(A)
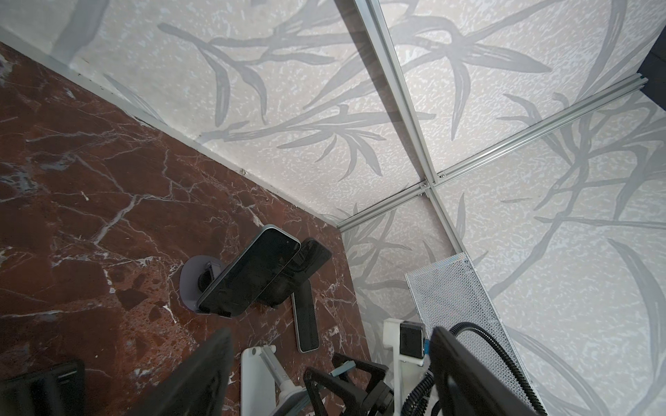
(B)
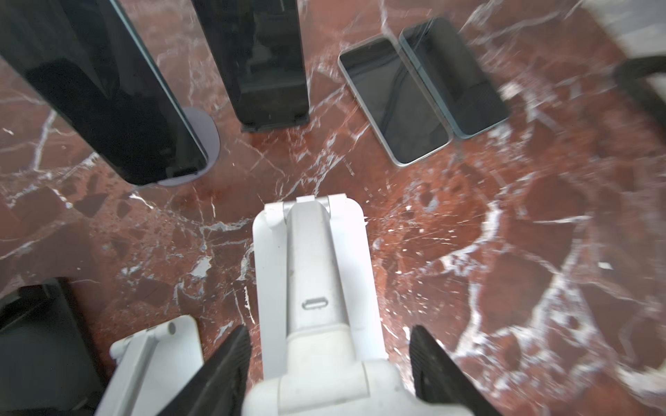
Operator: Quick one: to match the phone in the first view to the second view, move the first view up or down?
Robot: up
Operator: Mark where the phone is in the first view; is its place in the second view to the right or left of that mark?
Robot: right
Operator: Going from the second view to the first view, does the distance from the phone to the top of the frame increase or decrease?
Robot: increase
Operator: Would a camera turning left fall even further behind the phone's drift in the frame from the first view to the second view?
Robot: yes
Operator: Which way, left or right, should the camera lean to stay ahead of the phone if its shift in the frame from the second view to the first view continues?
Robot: left
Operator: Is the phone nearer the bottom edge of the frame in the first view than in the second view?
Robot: yes
